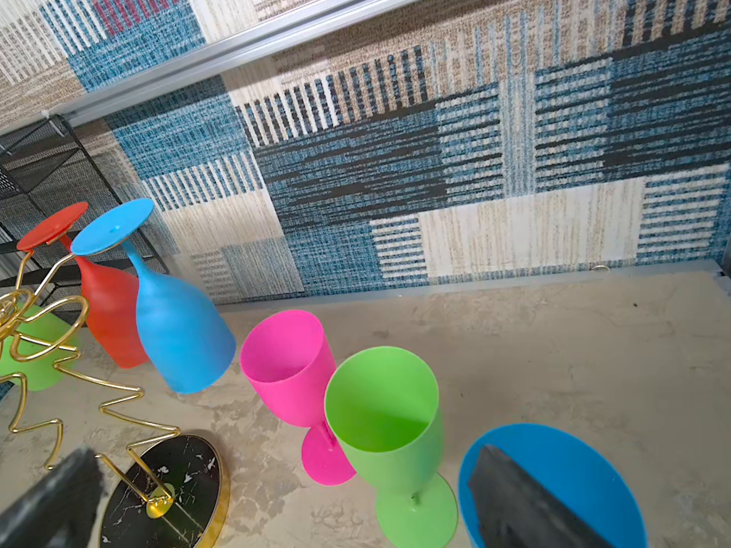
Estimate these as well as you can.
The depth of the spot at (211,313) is 37 cm.
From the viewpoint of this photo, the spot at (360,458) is 27 cm away.
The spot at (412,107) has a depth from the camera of 49 cm.
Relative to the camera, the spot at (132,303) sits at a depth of 39 cm.
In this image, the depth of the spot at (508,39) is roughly 44 cm.
